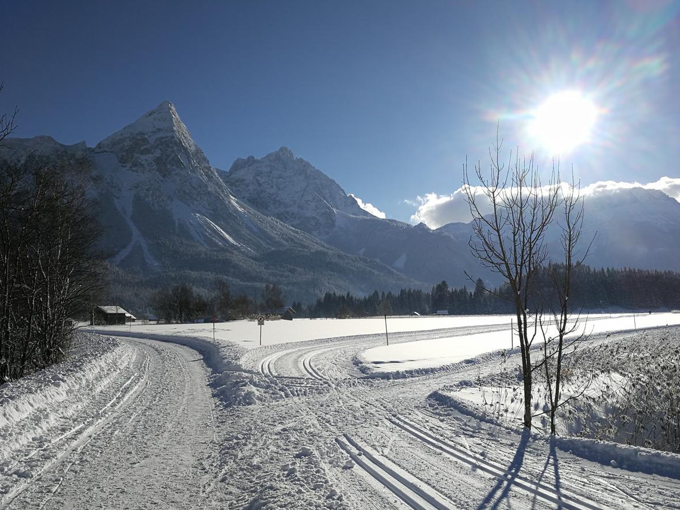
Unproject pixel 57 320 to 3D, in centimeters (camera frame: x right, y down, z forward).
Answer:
(-1110, 258, 1488)

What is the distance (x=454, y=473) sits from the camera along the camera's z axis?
514 cm

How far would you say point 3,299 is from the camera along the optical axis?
11.0 meters

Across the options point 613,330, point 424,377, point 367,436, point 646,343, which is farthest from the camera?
point 613,330

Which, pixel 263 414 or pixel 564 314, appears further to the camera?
pixel 263 414

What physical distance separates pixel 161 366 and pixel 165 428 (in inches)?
401

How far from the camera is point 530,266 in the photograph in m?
7.13

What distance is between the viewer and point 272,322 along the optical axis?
2228 inches

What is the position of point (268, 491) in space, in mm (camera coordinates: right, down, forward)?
(-904, 2985, 4768)

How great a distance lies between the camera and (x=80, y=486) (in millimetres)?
5153

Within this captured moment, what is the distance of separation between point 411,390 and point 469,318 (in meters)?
59.1

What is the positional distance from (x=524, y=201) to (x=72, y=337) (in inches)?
866

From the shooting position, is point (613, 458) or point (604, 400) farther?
point (604, 400)

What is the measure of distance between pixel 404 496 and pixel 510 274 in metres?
4.37

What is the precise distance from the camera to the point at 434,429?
7.29 metres

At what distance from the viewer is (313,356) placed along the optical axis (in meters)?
18.9

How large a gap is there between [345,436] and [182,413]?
441cm

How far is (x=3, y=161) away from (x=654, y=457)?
16162 millimetres

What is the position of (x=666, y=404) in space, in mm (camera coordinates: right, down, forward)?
(8202, 3771, 9448)

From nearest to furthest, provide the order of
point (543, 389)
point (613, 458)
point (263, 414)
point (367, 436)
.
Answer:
point (613, 458) → point (367, 436) → point (263, 414) → point (543, 389)

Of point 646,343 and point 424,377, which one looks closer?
point 424,377

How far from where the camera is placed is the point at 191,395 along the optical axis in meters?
11.1

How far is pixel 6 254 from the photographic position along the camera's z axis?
10.7 meters
